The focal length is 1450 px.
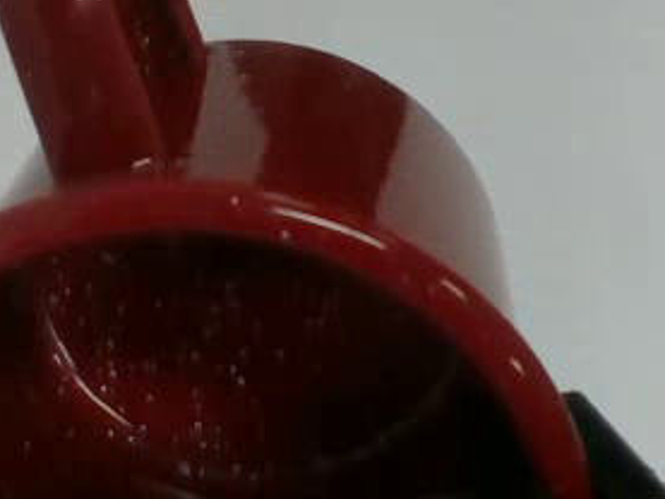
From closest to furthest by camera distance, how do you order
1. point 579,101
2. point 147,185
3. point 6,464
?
point 147,185 → point 6,464 → point 579,101

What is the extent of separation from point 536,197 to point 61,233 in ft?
0.836

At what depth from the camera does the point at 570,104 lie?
394 mm

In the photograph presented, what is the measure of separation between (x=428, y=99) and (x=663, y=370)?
3.81 inches

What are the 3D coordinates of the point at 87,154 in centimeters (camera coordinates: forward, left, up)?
(16.3, 2.7, 1.1)

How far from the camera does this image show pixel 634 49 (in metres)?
0.395

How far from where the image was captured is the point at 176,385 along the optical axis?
230mm

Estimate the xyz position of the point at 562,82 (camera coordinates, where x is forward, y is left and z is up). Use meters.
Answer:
(0.396, -0.062, 0.045)

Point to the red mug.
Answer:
(231, 404)

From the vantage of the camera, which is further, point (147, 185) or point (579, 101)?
point (579, 101)

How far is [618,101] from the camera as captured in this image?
0.393 m

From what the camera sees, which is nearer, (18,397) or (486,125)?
(18,397)

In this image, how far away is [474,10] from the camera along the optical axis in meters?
0.404

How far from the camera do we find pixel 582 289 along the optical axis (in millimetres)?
384

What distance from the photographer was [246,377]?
0.229 meters

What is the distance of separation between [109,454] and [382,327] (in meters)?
0.048

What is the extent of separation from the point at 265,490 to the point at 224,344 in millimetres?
26

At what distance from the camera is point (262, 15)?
1.355ft
